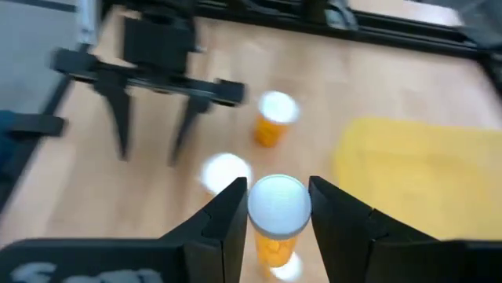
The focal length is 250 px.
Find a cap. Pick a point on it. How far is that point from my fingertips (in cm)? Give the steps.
Where the fingertips would meet: at (277, 186), depth ~ 10.9 cm
Cap: at (279, 205), depth ~ 10.3 cm
Ahead = object depth - fingertip depth = 10.3 - 10.9 = -0.6 cm
Right of the fingertips ~ 0.1 cm
Down from the fingertips ~ 0.7 cm
Distance = sqrt(ahead**2 + right**2 + down**2) = sqrt((-0.6)**2 + 0.1**2 + 0.7**2) = 0.9 cm
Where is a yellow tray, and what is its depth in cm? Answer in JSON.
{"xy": [420, 169], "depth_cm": 36.6}
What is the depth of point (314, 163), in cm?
34.6
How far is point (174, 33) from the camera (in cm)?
20.0
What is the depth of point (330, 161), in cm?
35.1
